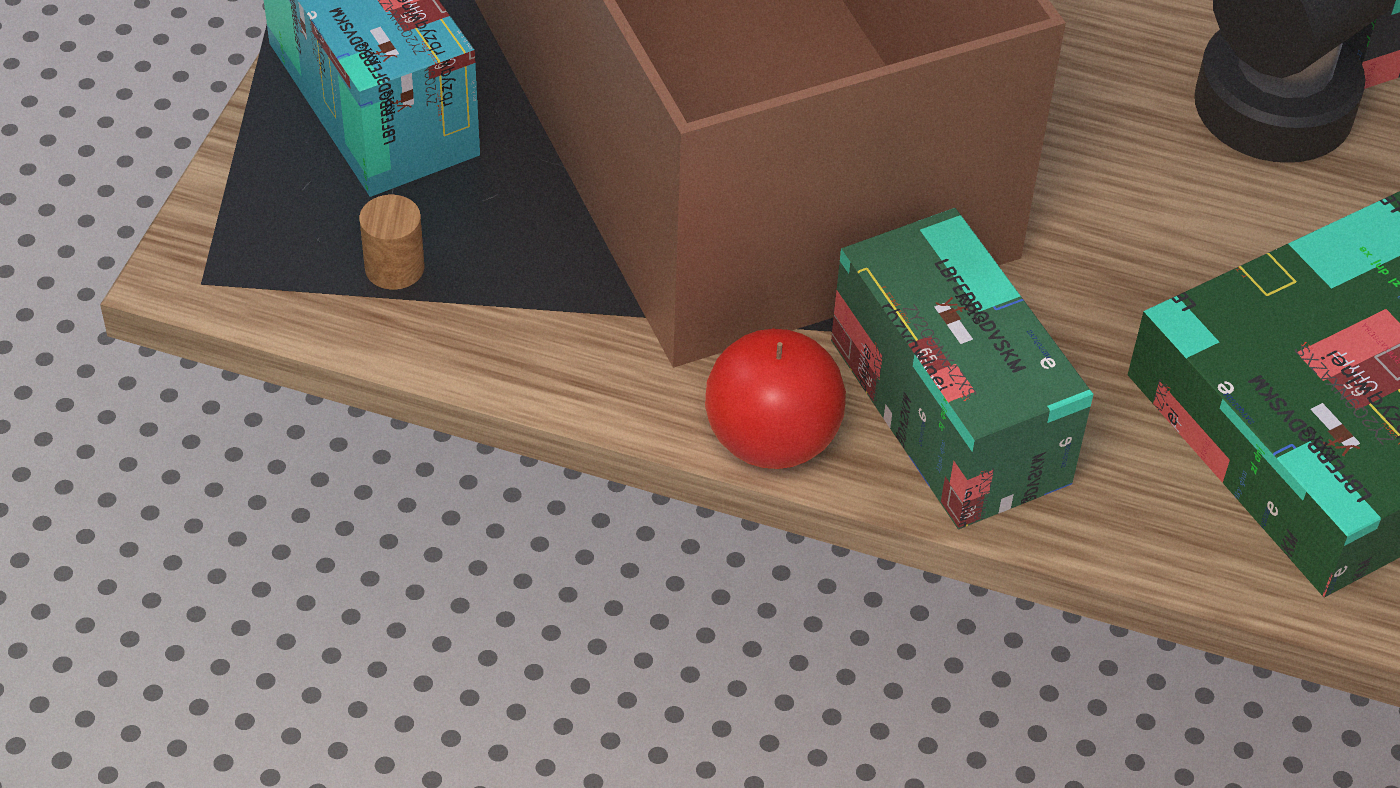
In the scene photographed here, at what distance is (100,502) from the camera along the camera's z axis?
7.479ft

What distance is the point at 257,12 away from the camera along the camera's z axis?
2.666m

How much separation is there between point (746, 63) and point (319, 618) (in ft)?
2.960

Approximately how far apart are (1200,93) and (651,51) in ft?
1.002

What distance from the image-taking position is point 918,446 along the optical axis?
128.5 cm

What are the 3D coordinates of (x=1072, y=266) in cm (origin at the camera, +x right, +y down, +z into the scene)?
(19.7, -6.7, 138.5)

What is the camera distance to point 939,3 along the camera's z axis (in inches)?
54.09

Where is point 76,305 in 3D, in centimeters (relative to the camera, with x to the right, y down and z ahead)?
(-57.5, -8.2, 241.7)

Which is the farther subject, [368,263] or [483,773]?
[483,773]

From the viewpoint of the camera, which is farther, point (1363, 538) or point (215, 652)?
point (215, 652)

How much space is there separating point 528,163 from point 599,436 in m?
0.190

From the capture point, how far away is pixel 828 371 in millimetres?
1264

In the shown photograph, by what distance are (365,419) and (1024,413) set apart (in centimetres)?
120.4

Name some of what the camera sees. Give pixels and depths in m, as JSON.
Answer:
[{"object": "box", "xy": [382, 82], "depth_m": 1.342}]

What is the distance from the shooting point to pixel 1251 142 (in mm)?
1426

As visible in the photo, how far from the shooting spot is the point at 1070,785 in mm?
2132

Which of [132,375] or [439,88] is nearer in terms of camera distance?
[439,88]

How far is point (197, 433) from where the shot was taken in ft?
7.643
